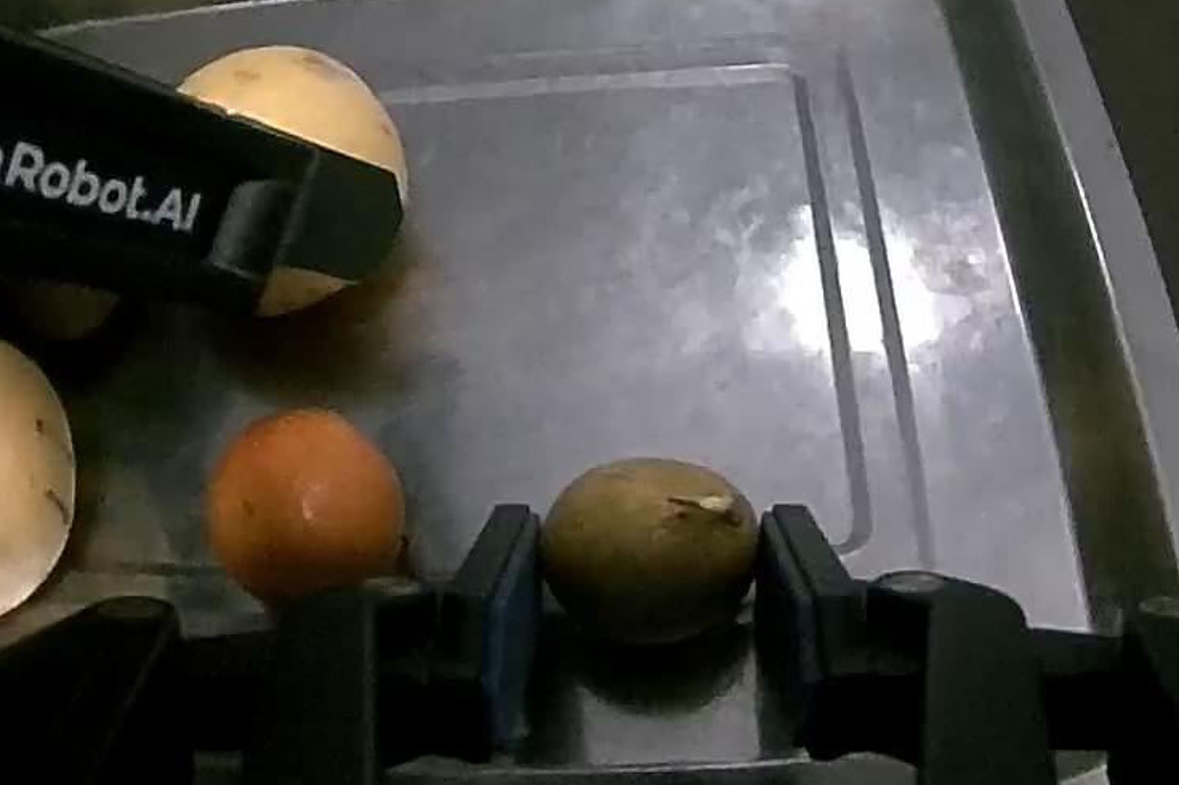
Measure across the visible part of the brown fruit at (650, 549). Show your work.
Actual size ~ 2.3 cm
Edges: (650, 458), (650, 648)
Size in pixels = 648 - 458 = 190 px
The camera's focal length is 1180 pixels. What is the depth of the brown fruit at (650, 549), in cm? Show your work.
Distance = focal length * actual size / size in pixels = 1180 * 2.3 / 190 = 14.3 cm
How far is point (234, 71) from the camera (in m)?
0.18
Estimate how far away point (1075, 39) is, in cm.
20.7
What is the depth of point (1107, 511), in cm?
15.9
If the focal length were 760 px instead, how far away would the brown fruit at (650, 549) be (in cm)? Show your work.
Distance = focal length * actual size / size in pixels = 760 * 2.3 / 190 = 9.2 cm
